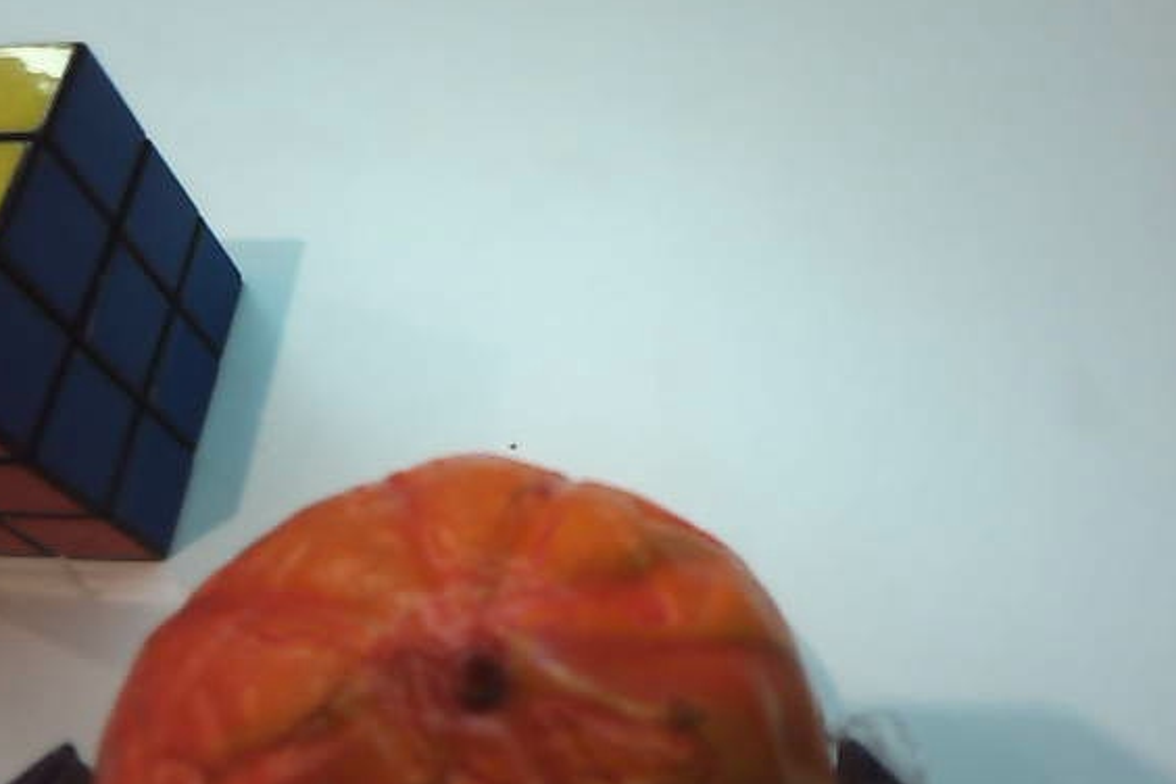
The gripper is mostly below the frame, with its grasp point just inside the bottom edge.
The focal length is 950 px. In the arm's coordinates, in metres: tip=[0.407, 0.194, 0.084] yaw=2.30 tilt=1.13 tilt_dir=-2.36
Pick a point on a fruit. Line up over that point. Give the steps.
Fruit: pixel (491, 674)
Going straight down, the gripper lands at: (467, 757)
Offset right in the picture ≈ 0.006 m
Offset up in the picture ≈ 0.001 m
Picture right, in the arm's axes = (cos(yaw), sin(yaw)) = (cos(2.30), sin(2.30)) = (-0.666, 0.746)
Picture up, in the arm's axes = (-sin(yaw), cos(yaw)) = (-0.746, -0.666)
Move = offset right × picture right + offset up × picture up = 0.006 × (-0.666, 0.746) + 0.001 × (-0.746, -0.666) = (-0.005, 0.004) m
Goal = tip + move = (0.407, 0.194) + (-0.005, 0.004) = (0.402, 0.198) m
Distance to move = √((-0.005)² + 0.004²) = 0.006 m
Lined up to begin with (within 0.02 m)? 0.006 < 0.02, so yes
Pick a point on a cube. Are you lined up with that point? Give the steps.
Cube: pixel (59, 288)
Going straight down, the gripper lands at: (467, 757)
Offset right in the picture ≈ -0.061 m
Offset up in the picture ≈ 0.060 m
Picture right, in the arm's axes = (cos(yaw), sin(yaw)) = (cos(2.30), sin(2.30)) = (-0.666, 0.746)
Picture up, in the arm's axes = (-sin(yaw), cos(yaw)) = (-0.746, -0.666)
Move = offset right × picture right + offset up × picture up = -0.061 × (-0.666, 0.746) + 0.060 × (-0.746, -0.666) = (-0.004, -0.085) m
Goal = tip + move = (0.407, 0.194) + (-0.004, -0.085) = (0.403, 0.109) m
Distance to move = √((-0.004)² + (-0.085)²) = 0.085 m
Lined up (within 0.02 m)? 0.085 ≥ 0.02, so no
